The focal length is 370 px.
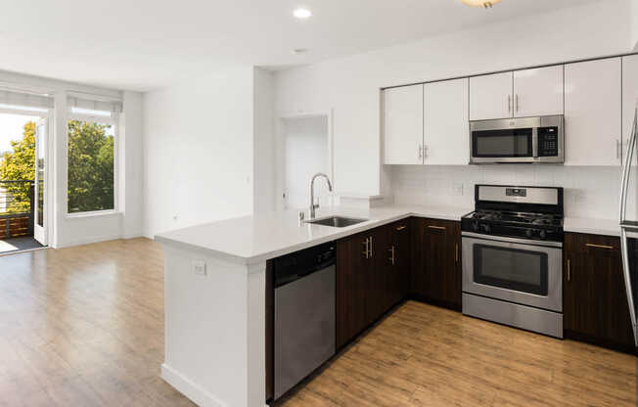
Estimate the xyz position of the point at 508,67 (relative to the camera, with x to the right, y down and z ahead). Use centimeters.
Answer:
(167, -119, 321)

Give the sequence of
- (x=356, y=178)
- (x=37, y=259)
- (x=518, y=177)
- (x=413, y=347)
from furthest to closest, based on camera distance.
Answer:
(x=37, y=259), (x=356, y=178), (x=518, y=177), (x=413, y=347)

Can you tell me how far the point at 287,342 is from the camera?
2018mm

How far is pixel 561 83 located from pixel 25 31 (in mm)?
4998

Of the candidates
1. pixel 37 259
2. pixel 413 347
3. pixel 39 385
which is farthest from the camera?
pixel 37 259

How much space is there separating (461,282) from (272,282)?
203cm

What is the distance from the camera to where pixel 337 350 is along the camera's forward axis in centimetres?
247

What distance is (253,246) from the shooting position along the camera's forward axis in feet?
6.39

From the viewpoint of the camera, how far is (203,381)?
2010 millimetres

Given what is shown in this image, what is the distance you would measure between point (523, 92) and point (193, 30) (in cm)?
311

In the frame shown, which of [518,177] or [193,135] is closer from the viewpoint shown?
[518,177]

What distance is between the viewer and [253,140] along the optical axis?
4.78 metres

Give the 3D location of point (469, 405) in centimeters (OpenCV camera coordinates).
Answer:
(82, 110, 200)

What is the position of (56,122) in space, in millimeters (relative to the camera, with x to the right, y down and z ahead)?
(-4074, -1252, 5660)

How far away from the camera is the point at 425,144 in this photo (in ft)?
12.2

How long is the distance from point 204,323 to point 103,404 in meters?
0.71

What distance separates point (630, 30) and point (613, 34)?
0.34 ft

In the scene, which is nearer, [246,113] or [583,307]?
[583,307]

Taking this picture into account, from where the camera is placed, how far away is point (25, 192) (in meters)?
6.68

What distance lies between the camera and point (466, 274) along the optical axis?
10.5ft

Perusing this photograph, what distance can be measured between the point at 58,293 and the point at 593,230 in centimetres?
485

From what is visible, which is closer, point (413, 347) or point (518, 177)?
point (413, 347)

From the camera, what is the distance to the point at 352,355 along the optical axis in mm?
2527
